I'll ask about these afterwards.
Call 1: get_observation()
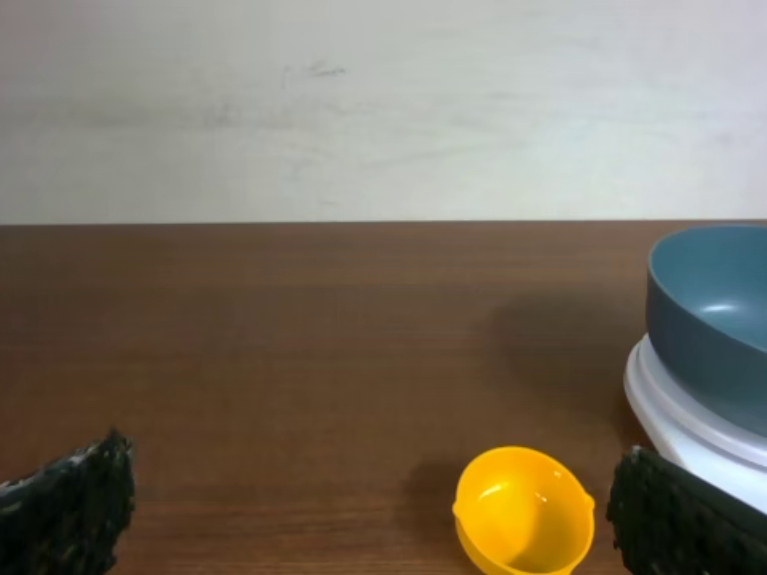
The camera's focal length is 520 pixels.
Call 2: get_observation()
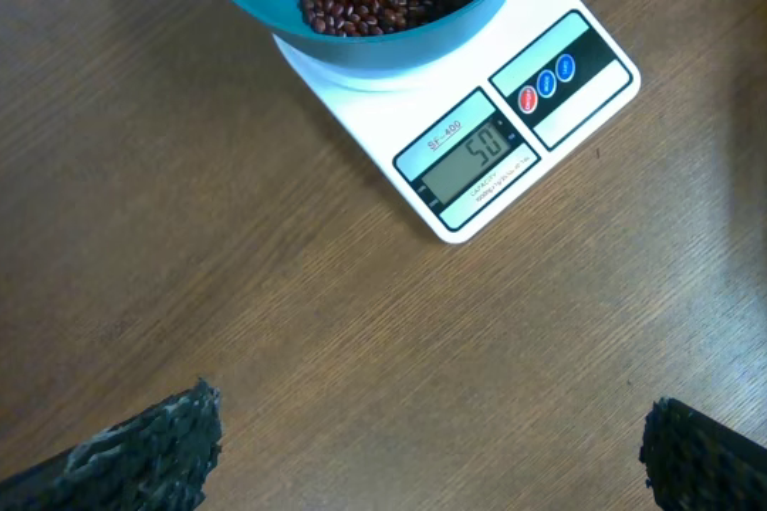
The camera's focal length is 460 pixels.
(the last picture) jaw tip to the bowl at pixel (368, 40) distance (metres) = 0.155
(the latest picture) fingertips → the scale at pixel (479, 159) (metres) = 0.194
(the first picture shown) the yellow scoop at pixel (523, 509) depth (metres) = 0.268
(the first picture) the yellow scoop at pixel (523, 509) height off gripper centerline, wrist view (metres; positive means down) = 0.149
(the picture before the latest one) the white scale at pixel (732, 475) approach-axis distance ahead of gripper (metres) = 0.132
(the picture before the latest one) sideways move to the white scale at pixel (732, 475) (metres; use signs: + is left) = -0.188
